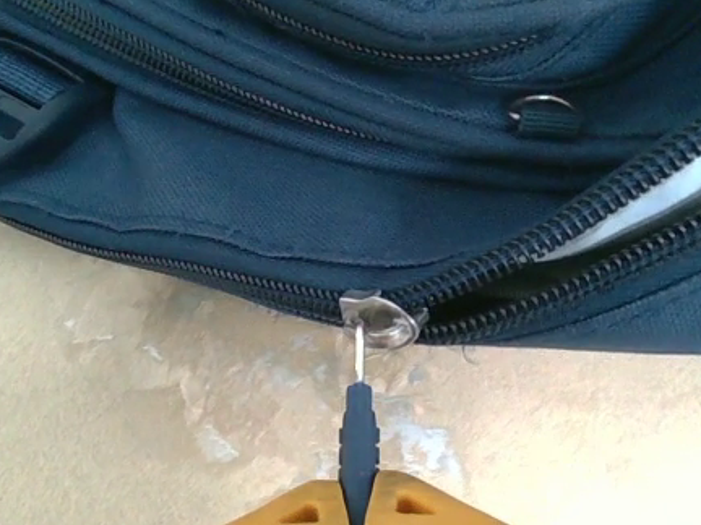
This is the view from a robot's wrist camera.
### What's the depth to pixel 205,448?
approximately 0.162 m

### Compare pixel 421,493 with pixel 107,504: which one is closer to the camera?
pixel 421,493

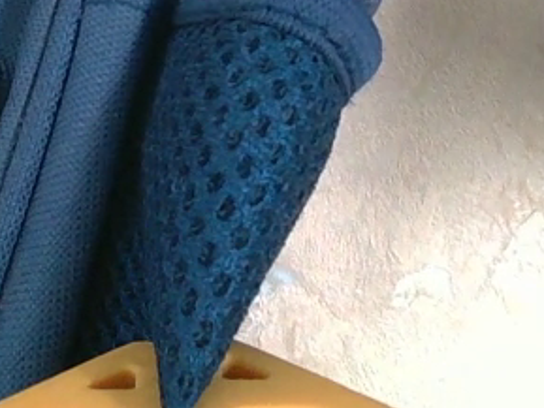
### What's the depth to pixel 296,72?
approximately 0.079 m

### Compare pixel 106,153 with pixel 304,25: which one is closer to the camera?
pixel 304,25

